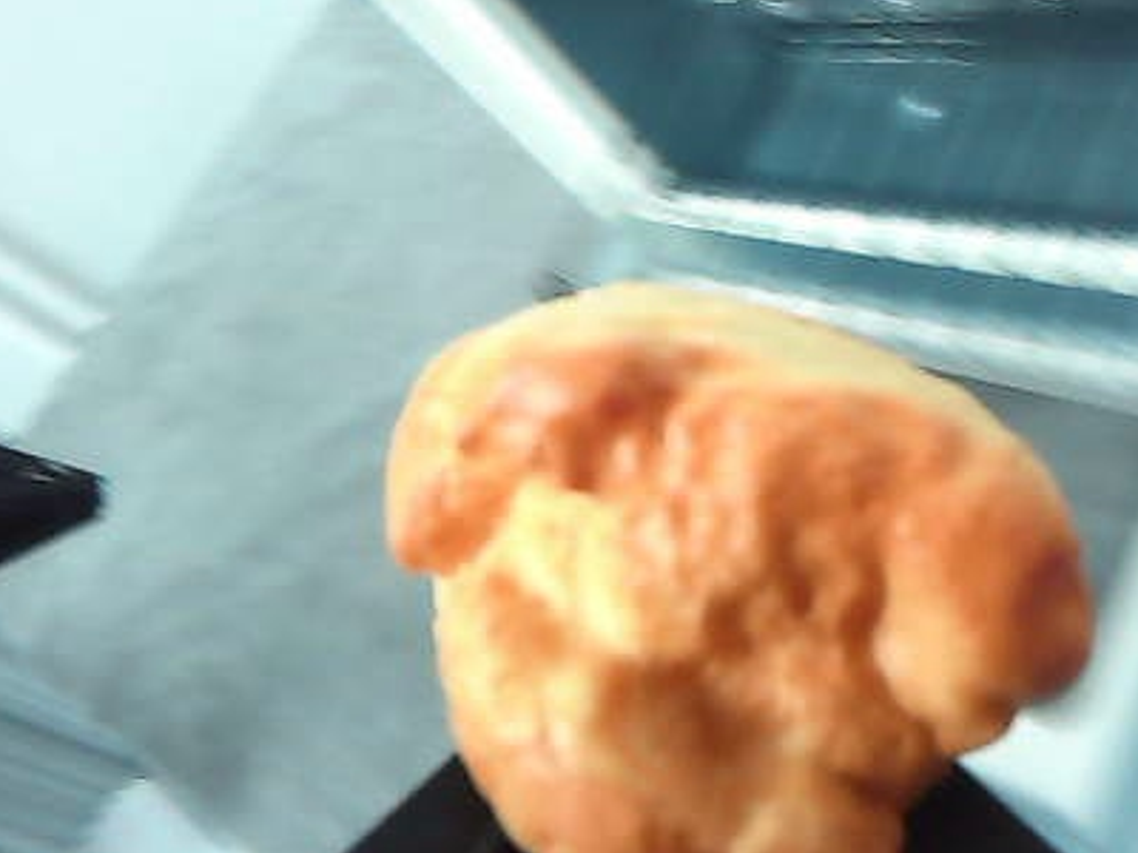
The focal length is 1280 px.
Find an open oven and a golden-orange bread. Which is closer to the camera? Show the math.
Open oven: at (957, 66), depth ~ 47.9 cm
Golden-orange bread: at (726, 618), depth ~ 7.9 cm
Compare the depths: 7.9 < 47.9
Closer: golden-orange bread
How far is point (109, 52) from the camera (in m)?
1.276
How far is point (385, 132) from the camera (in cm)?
76.6
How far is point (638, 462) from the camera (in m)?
0.083
